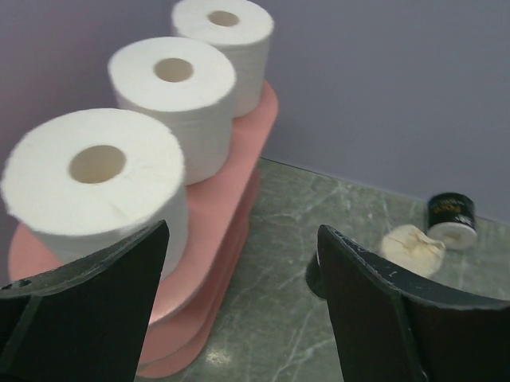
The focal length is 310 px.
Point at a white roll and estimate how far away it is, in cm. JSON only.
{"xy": [188, 99], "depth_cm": 25.7}
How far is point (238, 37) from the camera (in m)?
0.33
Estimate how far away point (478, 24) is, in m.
0.50
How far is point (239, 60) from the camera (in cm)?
33.4
